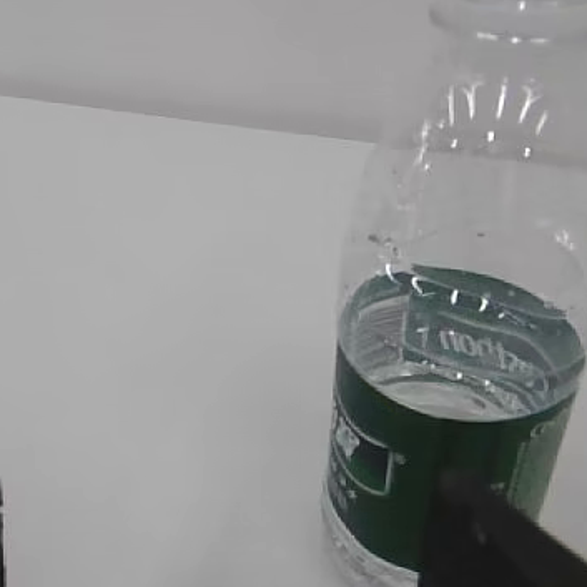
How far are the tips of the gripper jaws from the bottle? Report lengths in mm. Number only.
404

